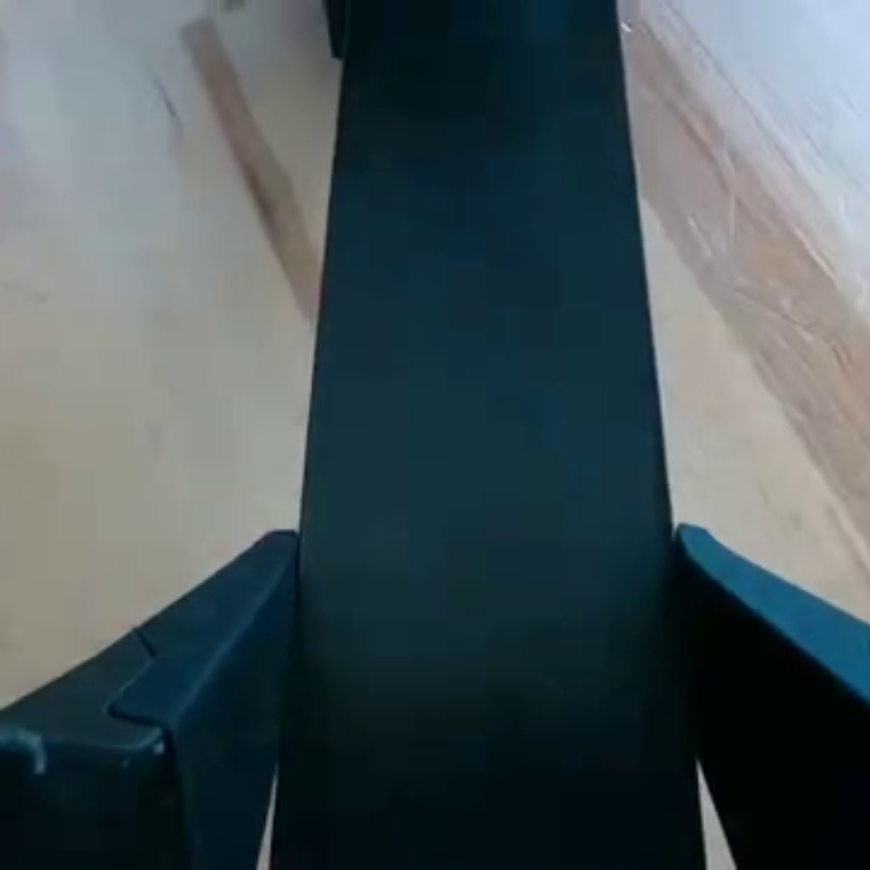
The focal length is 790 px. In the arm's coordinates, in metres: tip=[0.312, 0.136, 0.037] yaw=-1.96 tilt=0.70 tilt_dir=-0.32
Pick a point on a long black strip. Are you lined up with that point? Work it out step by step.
Long black strip: pixel (491, 752)
Where the gripper would land if it went straight down: (482, 569)
Offset right in the image ≈ 0.000 m
Offset up in the image ≈ -0.023 m
Image right, in the arm's axes = (cos(yaw), sin(yaw)) = (cos(-1.96), sin(-1.96)) = (-0.379, -0.925)
Image up, in the arm's axes = (-sin(yaw), cos(yaw)) = (0.925, -0.379)
Move = offset right * image right + offset up * image up = 0.000 * (-0.379, -0.925) + (-0.023) * (0.925, -0.379) = (-0.021, 0.009) m
New position = tip + move = (0.312, 0.136) + (-0.021, 0.009) = (0.291, 0.145) m
Distance to move = sqrt((-0.021)^2 + 0.009^2) = 0.023 m
Lined up (within 0.02 m)? 0.023 >= 0.02, so no
